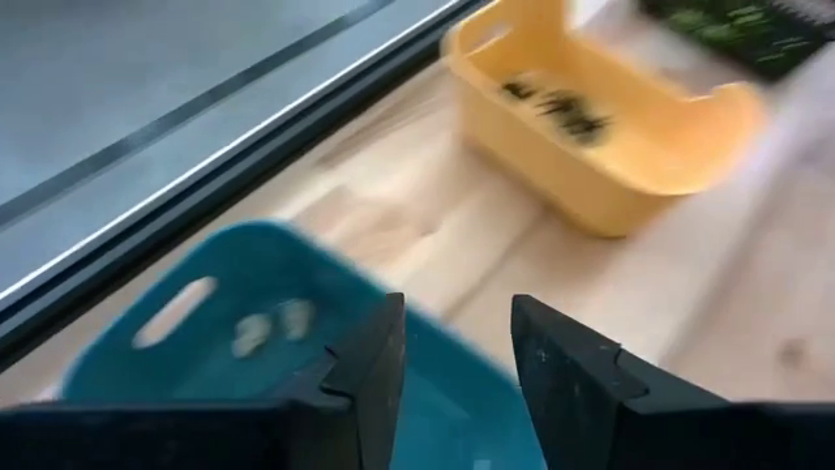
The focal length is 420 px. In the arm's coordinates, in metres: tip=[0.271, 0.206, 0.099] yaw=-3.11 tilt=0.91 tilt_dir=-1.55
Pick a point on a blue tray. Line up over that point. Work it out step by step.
Blue tray: pixel (465, 428)
Where the gripper would land: (443, 383)
Gap right in the image: about 0.011 m
Gap up in the image: about -0.014 m
Image right, in the arm's axes = (cos(yaw), sin(yaw)) = (cos(-3.11), sin(-3.11)) = (-1.000, -0.032)
Image up, in the arm's axes = (-sin(yaw), cos(yaw)) = (0.032, -1.000)
Move = gap right * image right + gap up * image up = 0.011 * (-1.000, -0.032) + (-0.014) * (0.032, -1.000) = (-0.011, 0.014) m
Goal = tip + move = (0.271, 0.206) + (-0.011, 0.014) = (0.260, 0.220) m
Distance to move = sqrt((-0.011)^2 + 0.014^2) = 0.018 m
Lined up to begin with (within 0.02 m)? 0.018 < 0.02, so yes
